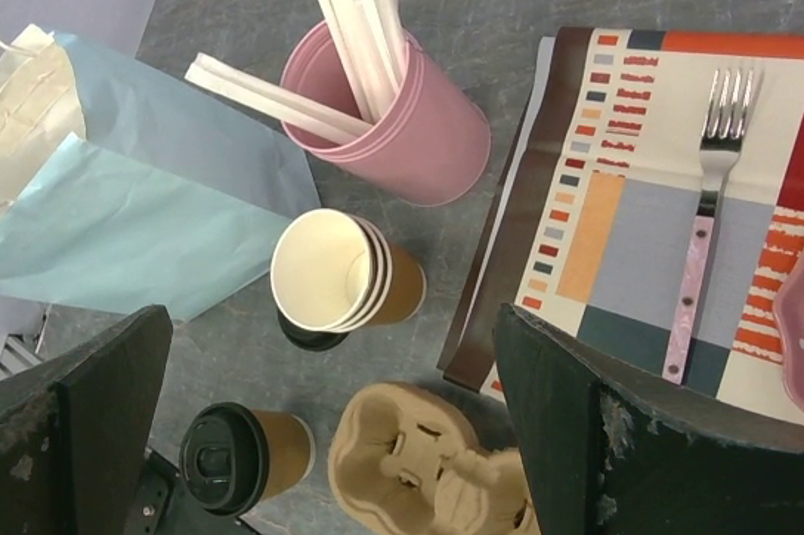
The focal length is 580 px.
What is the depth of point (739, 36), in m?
0.39
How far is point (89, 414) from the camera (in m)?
0.10
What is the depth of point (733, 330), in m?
0.37
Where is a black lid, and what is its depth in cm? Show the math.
Pixel: (225, 451)
Edges: (224, 404), (224, 515)
Span in pixels = 515 - 404 = 111 px
Physical span ~ 8.4 cm
Depth = focal length * physical span / span in pixels = 580 * 8.4 / 111 = 43.9 cm
